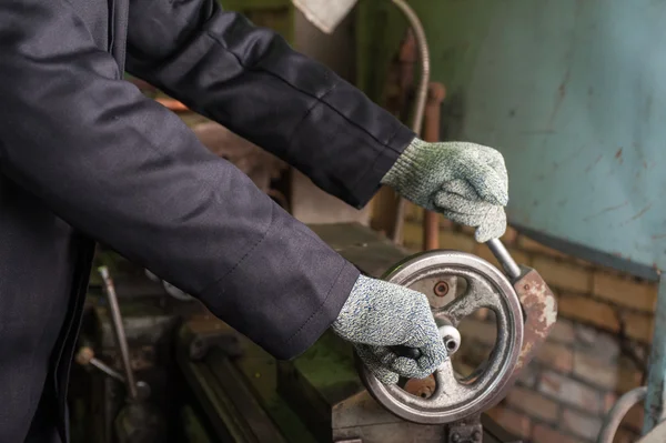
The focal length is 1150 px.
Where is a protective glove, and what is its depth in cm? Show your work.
Location: (455, 183)
Opposite edges: (397, 159), (505, 204)
Size in pixels = sqrt((505 - 397)^2 + (204 - 159)^2) = 117 px
Physical size: about 13.4 cm
Distance from the camera = focal length * physical size / size in pixels = 1150 * 13.4 / 117 = 131.7 cm
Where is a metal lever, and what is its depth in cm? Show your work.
Location: (119, 333)
Opposite edges: (103, 267), (135, 400)
Size in pixels = sqrt((135 - 103)^2 + (400 - 267)^2) = 137 px
Physical size: about 20.3 cm
Distance from the camera = focal length * physical size / size in pixels = 1150 * 20.3 / 137 = 170.4 cm
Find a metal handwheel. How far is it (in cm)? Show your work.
Location: (448, 315)
Opposite edges: (442, 422), (471, 255)
Size in pixels = sqrt((471 - 442)^2 + (422 - 255)^2) = 169 px
Physical size: about 18.4 cm
Distance from the camera = focal length * physical size / size in pixels = 1150 * 18.4 / 169 = 125.2 cm
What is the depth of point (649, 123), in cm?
155.6
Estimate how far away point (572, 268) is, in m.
1.894
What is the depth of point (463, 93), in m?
2.020
